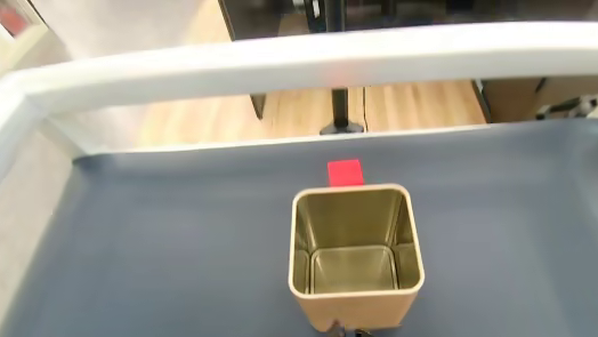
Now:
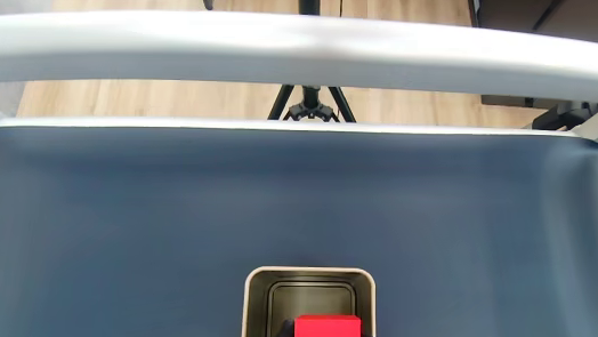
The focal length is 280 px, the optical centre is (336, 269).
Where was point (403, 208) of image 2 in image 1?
[434, 191]
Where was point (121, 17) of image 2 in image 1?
[203, 47]
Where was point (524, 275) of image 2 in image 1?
[573, 241]
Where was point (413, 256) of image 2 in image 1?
[452, 230]
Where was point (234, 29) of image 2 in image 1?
[285, 46]
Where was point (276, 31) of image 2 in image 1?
[317, 44]
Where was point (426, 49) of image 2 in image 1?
[437, 42]
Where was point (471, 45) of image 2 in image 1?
[474, 35]
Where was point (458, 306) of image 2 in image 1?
[507, 273]
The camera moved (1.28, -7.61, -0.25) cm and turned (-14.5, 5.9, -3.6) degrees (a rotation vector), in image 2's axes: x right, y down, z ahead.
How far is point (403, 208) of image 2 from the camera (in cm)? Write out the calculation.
In image 1: (434, 191)
Lens distortion: small
Corrected for the turn = (434, 191) rotated by (14.5, -5.9, 3.6) degrees = (418, 117)
Shift in y = 117 - 208 = -91 px
Pixels from centre = 117 - 269 = -152 px
Depth = (focal length * move down - pixels from centre * move ahead) / shift = (280 * (-7.61) - (-152) * (-0.25)) / (-91) = (-2130.8 - 38) / (-91) = -2168.8 / (-91) = 23.8 cm
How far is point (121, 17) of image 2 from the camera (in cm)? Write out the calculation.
In image 1: (203, 47)
Lens distortion: small
Corrected for the turn = (203, 47) rotated by (14.5, -5.9, 3.6) degrees = (138, -139)
Shift in y = -139 - 17 = -156 px
Pixels from centre = -139 - 269 = -408 px
Depth = (focal length * move down - pixels from centre * move ahead) / shift = (280 * (-7.61) - (-408) * (-0.25)) / (-156) = (-2130.8 - 102) / (-156) = -2232.8 / (-156) = 14.3 cm
